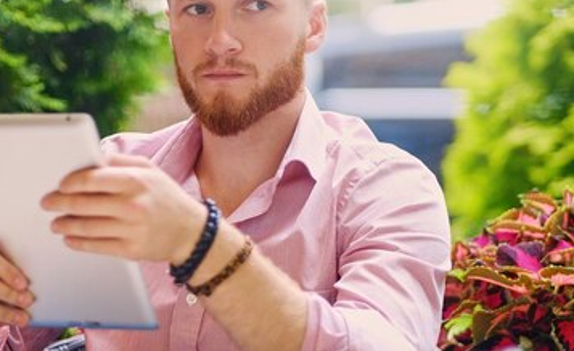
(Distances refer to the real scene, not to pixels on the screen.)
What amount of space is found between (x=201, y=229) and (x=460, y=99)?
255cm

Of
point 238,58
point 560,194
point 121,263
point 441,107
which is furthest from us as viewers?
point 441,107

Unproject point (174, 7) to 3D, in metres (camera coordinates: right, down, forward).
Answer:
(-0.17, -0.25, 2.12)

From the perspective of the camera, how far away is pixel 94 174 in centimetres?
144

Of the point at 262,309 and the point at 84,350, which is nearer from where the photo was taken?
the point at 262,309

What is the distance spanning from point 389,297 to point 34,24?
2309mm

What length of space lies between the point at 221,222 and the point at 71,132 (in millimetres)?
268

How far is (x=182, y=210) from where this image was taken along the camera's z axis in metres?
1.53

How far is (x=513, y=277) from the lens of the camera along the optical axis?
2488mm

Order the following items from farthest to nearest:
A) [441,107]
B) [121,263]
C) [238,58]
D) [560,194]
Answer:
1. [441,107]
2. [560,194]
3. [238,58]
4. [121,263]

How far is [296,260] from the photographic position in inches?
77.6

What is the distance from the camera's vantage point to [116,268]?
1.52m

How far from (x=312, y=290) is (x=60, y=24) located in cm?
217

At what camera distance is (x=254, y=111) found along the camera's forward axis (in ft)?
6.78

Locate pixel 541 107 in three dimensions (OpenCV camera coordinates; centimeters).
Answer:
(70, -19, 388)

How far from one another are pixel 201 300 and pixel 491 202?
2398mm

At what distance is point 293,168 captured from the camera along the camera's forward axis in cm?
205

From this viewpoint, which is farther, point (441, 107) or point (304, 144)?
point (441, 107)

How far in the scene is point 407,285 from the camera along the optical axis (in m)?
1.86

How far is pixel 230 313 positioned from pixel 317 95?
3.90m

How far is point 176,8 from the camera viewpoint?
2.12 meters

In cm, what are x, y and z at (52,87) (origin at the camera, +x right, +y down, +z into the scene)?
(-70, -26, 415)

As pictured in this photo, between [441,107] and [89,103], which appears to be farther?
[441,107]
